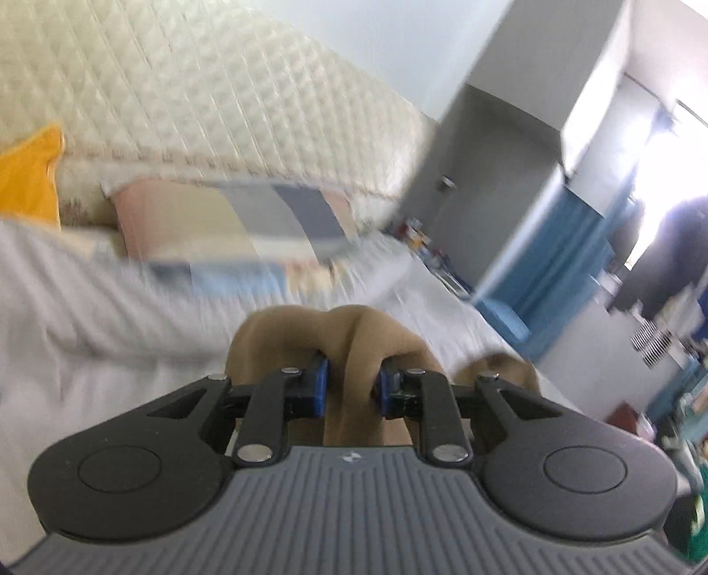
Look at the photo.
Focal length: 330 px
1. Tell me which of the surface at (396, 110) and the surface at (559, 381) is more distant from the lens.
surface at (559, 381)
2. How much distance separates the camera from the surface at (547, 276)? Report lengths in centimetres. Just the number.
224
3. How far apart are the surface at (517, 319) and the surface at (548, 229) in real space, point to point? Report lengths in centimetres. Just the number.
77
4. Depth-wise, how much farther is the surface at (548, 229) than the surface at (132, 361)? Report lengths in centimetres. Just the number.
184
5. How far away does the surface at (141, 518) sit from the point where this was shot? Report lengths in centimetres. Just the number.
4
6. Say the depth of the surface at (517, 319). Report lengths in centimetres. Just the number.
202
7. How much is the distance from the surface at (141, 518) to the surface at (396, 110)? Report lengths in centimetres. Just the number.
118
8. How far is the surface at (132, 361) located from the surface at (547, 276)? Report lengths in centimetres. Just the number.
259
